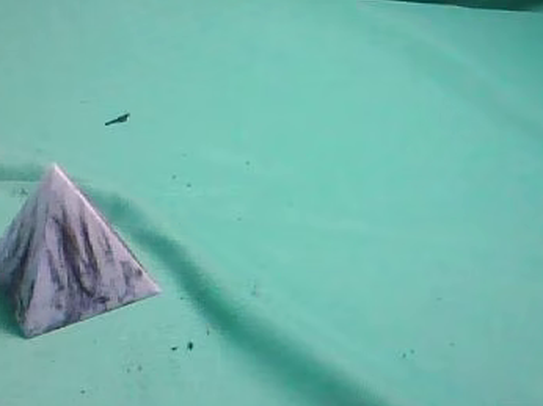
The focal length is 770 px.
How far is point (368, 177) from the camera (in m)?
0.415
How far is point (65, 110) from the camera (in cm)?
45.8
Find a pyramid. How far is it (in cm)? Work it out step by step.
Pixel: (63, 254)
Endpoints: (5, 303), (109, 225)
Size in pixels = sqrt((109 - 5)^2 + (303 - 225)^2) = 130 px
True size: about 5.4 cm
Depth = focal length * true size / size in pixels = 770 * 5.4 / 130 = 32.0 cm
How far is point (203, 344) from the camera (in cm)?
31.3
